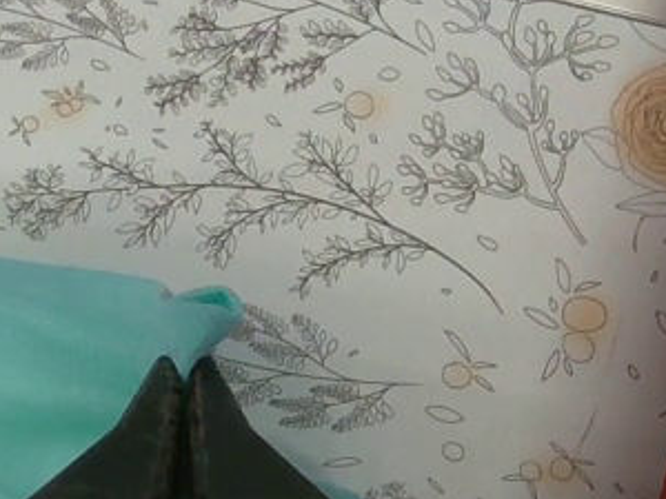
Estimate how far from the lens the spot at pixel (318, 406) is. Measure in cm. 27cm.
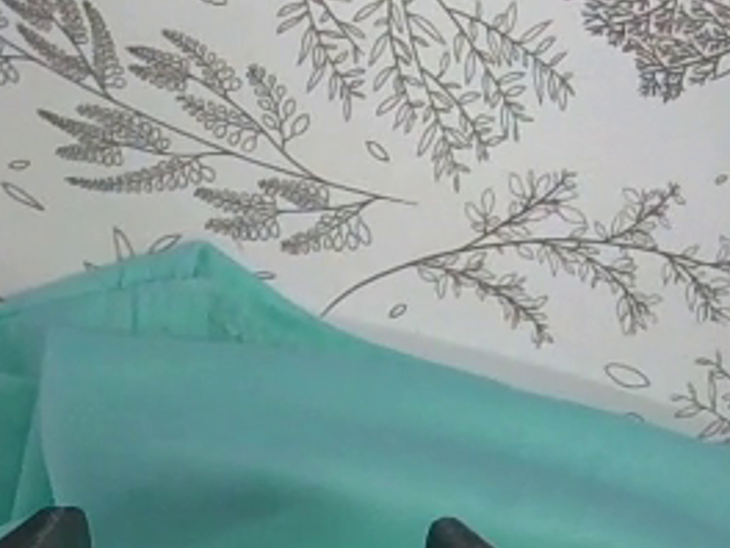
Estimate how far from the lens the spot at pixel (100, 327) is. Measure in cm. 21cm.
